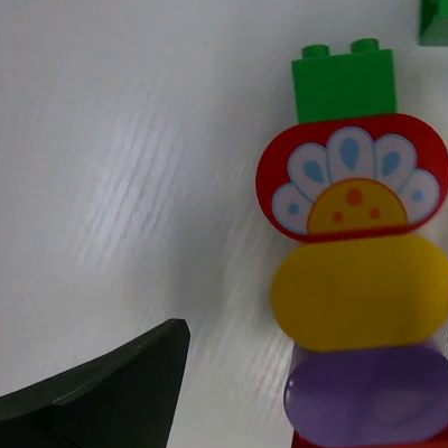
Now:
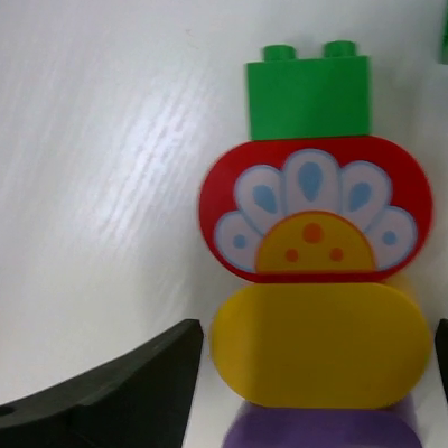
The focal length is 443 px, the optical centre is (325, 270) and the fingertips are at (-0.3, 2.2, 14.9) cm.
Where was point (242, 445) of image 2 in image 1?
[300, 389]
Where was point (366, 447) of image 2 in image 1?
[406, 379]
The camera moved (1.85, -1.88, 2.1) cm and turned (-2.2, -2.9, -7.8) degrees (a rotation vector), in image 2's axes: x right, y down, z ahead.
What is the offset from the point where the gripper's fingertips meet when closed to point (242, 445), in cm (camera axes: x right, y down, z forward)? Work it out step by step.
Match in image 1: (300, 389)
Lens distortion: small
Corrected for the turn = (300, 389) rotated by (2.2, 2.9, 7.8) degrees = (308, 368)
Shift in y = 368 − 445 = -77 px
Pixels from centre = 368 − 270 = 98 px
Depth = (focal length × move down − pixels from centre × move ahead) / shift = (443 × (-1.88) − 98 × 2.1) / (-77) = (-832.84 − 205.8) / (-77) = -1038.64 / (-77) = 13.5 cm
Right of the camera = (x − centre x) × depth / focal length = (242 − 325) × 13.5 / 443 = -2.5 cm
Down from the camera = (y − centre y) × depth / focal length = (445 − 270) × 13.5 / 443 = 5.3 cm
From the fingertips = (right, down, depth) − fingertips = (-2.5, 5.3, 13.5) − (-0.3, 2.2, 14.9) = (-2.2, 3.1, -1.4) cm
Would the fingertips close on that exact spot? maybe
